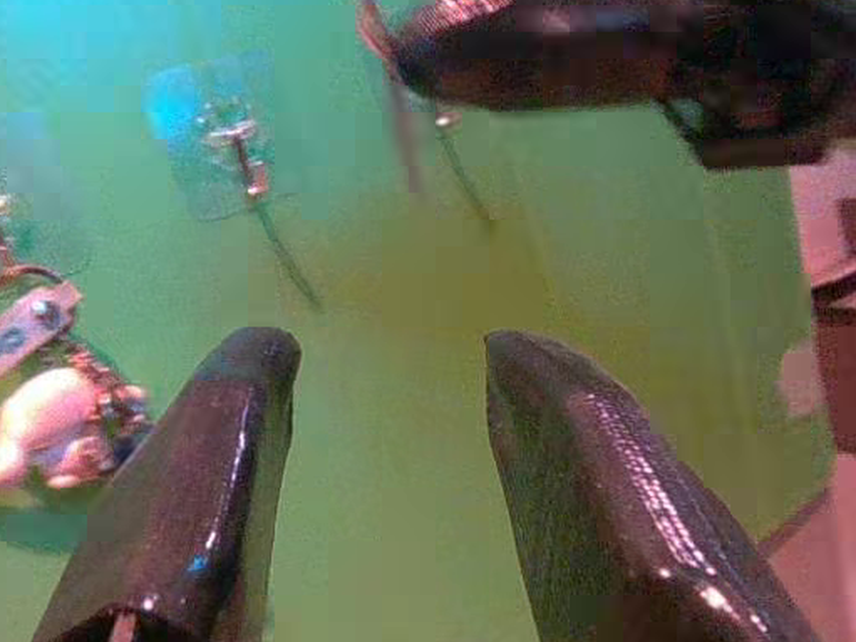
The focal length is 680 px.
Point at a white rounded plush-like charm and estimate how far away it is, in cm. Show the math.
Location: (47, 426)
Edges: (29, 381), (50, 486)
Size in the image = √((50 - 29)² + (486 - 381)²) = 107 px
Actual size ≈ 3.4 cm
Depth = focal length × actual size / size in the image = 680 × 3.4 / 107 = 21.6 cm
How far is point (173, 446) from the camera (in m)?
0.069
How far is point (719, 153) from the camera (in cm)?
16.2
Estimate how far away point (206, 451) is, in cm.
6.8
